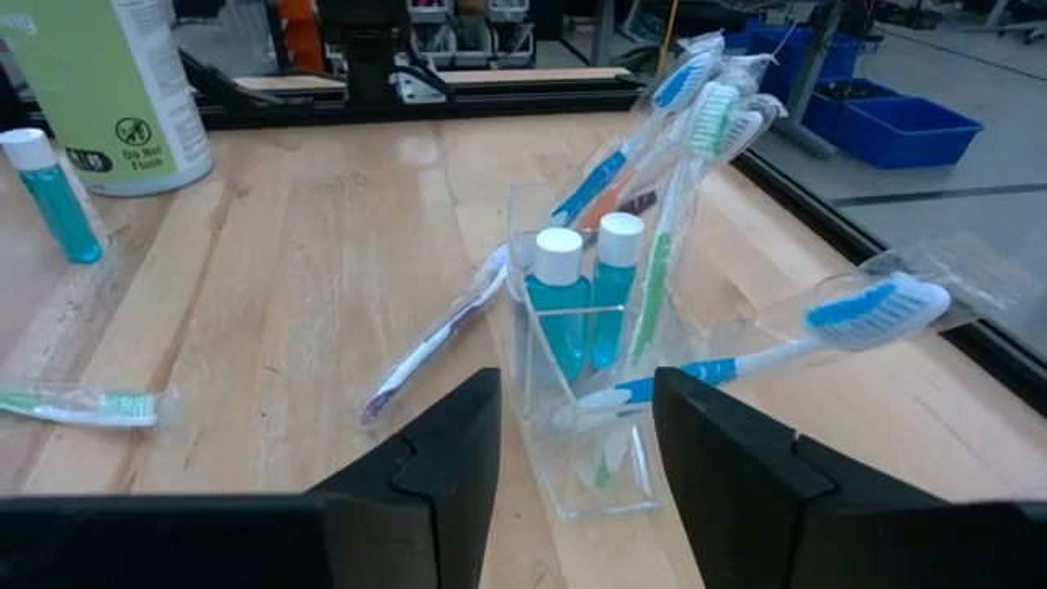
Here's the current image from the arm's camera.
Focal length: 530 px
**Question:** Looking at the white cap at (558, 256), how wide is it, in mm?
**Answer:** 21

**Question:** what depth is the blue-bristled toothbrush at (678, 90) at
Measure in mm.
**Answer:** 237

